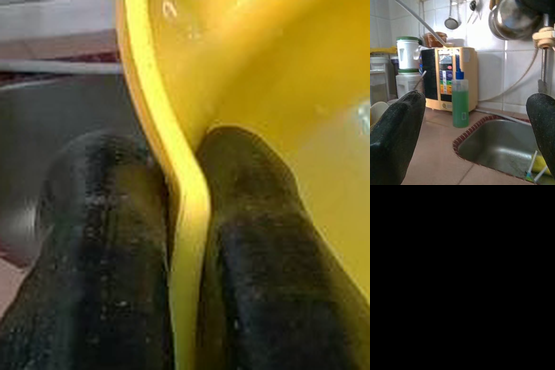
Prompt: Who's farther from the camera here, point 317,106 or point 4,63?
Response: point 4,63

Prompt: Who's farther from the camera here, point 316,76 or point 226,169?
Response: point 316,76

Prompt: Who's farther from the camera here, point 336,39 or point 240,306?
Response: point 336,39

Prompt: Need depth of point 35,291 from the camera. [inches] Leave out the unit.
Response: 2.6

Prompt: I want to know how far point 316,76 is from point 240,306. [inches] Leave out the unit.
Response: 2.8

